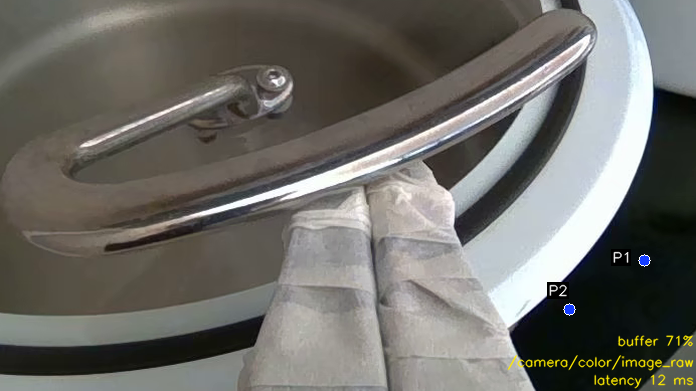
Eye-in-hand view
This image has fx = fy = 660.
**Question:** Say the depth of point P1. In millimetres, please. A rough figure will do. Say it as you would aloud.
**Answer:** Three hundred eighty-one millimetres.

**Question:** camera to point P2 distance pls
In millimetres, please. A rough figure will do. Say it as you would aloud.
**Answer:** Three hundred fifty-six millimetres.

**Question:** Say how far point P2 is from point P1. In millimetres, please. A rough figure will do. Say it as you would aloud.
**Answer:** Sixty millimetres.

